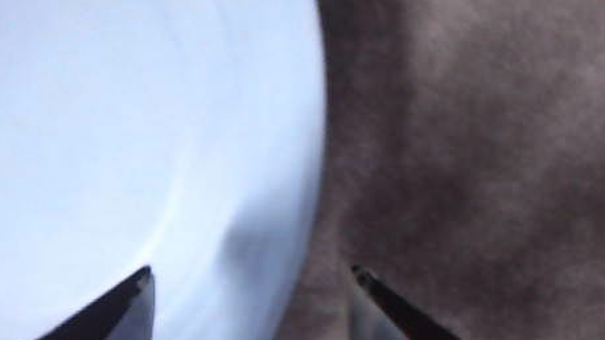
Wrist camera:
Input: After a 30 mm push forward along its pointing axis, is the end effector still shy of the plate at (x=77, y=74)? True or false?
Output: true
Input: Am I supposed to move up or down in my camera frame to point at the plate?
Output: up
Input: Is the plate located on the left relative to the gripper in this image? True or false?
Output: true
